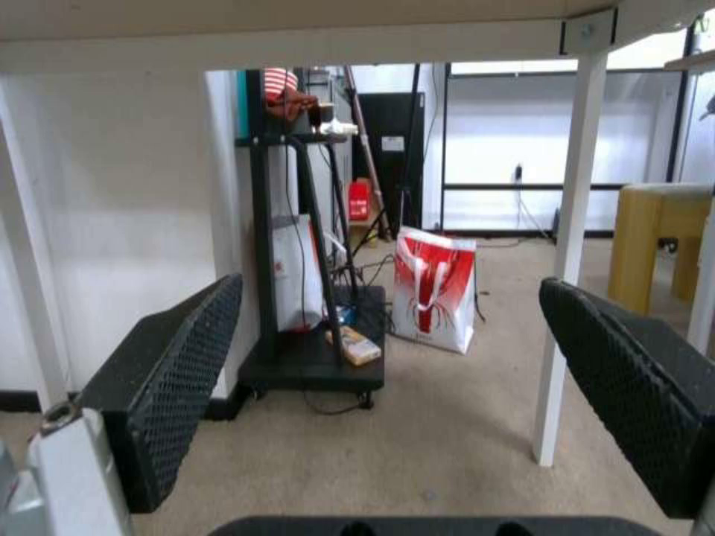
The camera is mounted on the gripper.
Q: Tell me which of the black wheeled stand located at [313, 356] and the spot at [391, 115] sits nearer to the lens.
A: It looks like the black wheeled stand located at [313, 356] is nearer.
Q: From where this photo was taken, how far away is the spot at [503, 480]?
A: I'd estimate 81.7 cm.
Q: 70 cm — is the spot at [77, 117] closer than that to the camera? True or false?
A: False.
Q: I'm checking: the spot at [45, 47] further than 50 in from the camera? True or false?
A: False.
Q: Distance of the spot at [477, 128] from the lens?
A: It's 276.6 cm away.
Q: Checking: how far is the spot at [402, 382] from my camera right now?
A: Estimated at 115.1 cm.
